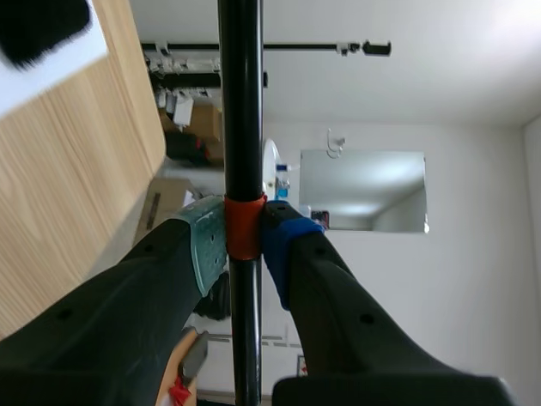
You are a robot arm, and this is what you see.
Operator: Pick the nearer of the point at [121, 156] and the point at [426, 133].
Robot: point at [121, 156]
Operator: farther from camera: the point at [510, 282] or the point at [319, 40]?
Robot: point at [510, 282]
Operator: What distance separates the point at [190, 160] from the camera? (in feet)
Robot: 7.7
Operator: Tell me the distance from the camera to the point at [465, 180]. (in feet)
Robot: 7.7
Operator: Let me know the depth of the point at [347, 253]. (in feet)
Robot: 7.7
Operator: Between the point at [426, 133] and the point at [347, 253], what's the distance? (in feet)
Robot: 3.5
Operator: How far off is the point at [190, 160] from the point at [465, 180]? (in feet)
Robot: 6.4
